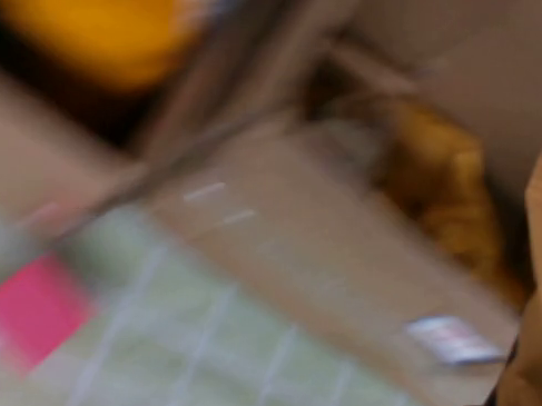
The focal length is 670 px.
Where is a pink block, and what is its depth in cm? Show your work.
Pixel: (37, 307)
Opposite edges: (9, 279), (63, 343)
Size in pixels = sqrt((63 - 9)**2 + (343 - 279)**2) = 84 px
Actual size ~ 3.9 cm
Distance from the camera = focal length * actual size / size in pixels = 670 * 3.9 / 84 = 31.1 cm
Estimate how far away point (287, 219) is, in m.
0.267
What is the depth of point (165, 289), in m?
0.385
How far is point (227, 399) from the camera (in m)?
0.397
